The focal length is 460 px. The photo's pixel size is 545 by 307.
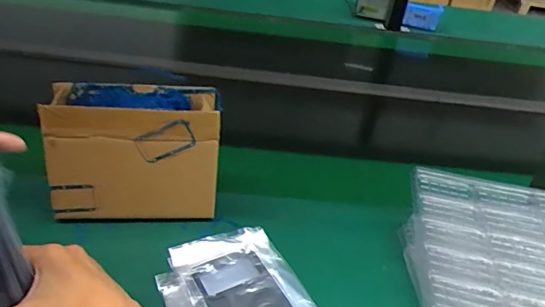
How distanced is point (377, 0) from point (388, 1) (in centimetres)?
7.8

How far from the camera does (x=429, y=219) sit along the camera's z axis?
53.7 cm

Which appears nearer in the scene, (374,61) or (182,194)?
(182,194)

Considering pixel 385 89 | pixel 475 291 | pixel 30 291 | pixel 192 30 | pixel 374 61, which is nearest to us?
pixel 30 291

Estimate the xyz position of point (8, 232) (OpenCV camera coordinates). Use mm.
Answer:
(-211, 63, 371)

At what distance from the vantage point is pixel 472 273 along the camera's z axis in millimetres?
478

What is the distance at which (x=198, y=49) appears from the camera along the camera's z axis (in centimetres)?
126.3

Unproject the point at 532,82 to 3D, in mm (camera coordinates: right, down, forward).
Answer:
(861, -235, 1538)

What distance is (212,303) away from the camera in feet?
1.463

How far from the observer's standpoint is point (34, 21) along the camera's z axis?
1139 mm

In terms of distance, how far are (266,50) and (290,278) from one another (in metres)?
0.923

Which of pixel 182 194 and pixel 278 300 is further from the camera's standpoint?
pixel 182 194

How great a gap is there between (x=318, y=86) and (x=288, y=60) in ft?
1.200

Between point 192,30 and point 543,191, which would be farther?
point 192,30

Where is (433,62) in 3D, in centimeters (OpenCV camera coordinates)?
(50.6, -28.6, 146.3)

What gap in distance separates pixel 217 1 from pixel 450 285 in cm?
107.5

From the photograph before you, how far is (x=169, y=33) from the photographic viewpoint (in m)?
1.178

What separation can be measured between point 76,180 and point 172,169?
0.109 metres

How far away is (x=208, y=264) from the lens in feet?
1.573

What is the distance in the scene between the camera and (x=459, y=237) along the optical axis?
1.715ft

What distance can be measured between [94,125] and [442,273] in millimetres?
395

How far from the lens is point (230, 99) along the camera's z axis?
5.278 ft

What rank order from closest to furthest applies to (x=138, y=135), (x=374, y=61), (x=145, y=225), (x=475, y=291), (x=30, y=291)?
(x=30, y=291), (x=475, y=291), (x=138, y=135), (x=145, y=225), (x=374, y=61)
